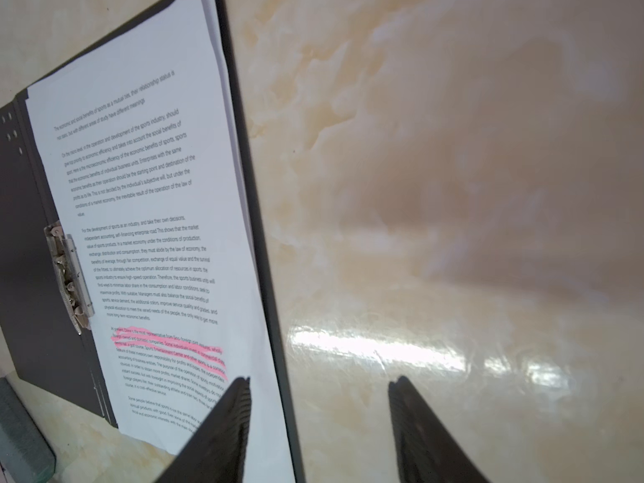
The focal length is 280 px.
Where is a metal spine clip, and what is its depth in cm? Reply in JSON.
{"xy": [74, 291], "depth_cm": 25.9}
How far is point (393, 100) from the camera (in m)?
0.12
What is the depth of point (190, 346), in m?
0.21
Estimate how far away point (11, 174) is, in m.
0.28
